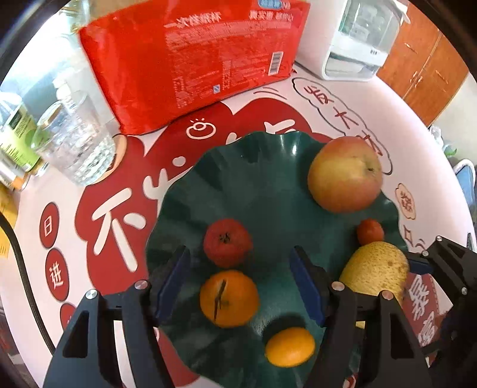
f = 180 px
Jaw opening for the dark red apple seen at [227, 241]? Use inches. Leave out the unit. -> 1.3
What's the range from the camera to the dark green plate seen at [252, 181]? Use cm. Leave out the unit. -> 15.8
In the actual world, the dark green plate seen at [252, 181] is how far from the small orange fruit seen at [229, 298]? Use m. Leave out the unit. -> 0.097
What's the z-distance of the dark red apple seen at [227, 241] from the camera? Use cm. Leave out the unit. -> 12.0
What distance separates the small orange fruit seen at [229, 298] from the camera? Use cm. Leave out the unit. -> 10.1
